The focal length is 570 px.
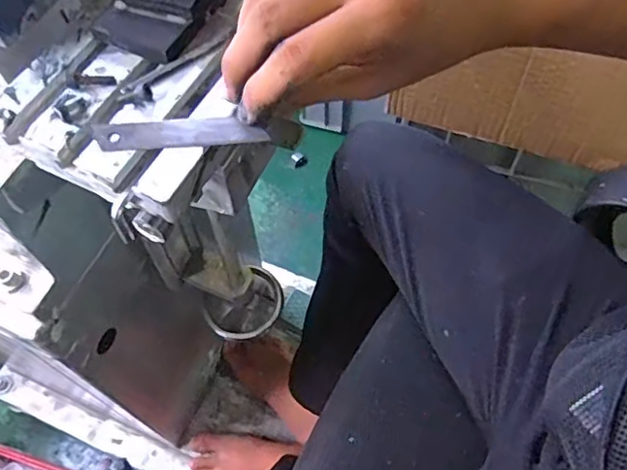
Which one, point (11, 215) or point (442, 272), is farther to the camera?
point (442, 272)

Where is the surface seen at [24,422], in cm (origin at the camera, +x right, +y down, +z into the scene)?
(-54.7, 35.6, 107.9)

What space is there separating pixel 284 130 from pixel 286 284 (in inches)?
29.76

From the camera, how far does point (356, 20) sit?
0.239 metres

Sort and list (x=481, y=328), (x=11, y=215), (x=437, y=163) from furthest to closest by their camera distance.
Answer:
(x=437, y=163) → (x=481, y=328) → (x=11, y=215)

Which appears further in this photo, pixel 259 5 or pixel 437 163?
pixel 437 163

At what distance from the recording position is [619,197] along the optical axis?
1.715ft

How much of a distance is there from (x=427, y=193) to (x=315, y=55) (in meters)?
0.386

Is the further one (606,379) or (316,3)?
(606,379)

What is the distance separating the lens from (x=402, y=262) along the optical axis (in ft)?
1.961

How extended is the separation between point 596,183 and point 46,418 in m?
0.944

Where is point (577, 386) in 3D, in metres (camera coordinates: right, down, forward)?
(0.186, 0.107, 0.402)

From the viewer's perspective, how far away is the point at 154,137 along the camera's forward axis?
0.927 feet

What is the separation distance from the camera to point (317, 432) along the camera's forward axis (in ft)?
1.882

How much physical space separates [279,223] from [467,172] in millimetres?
718

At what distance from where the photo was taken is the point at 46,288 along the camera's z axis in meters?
0.457

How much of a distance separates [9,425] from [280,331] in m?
0.550

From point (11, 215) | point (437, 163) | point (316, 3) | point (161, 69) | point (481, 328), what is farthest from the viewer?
point (437, 163)

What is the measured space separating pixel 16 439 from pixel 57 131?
981 mm

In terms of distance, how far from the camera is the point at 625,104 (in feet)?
1.670

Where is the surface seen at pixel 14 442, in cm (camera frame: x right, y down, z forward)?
(-55.6, 38.5, 105.8)

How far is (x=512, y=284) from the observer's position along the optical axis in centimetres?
51.8

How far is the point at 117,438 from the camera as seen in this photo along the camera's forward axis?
964 millimetres
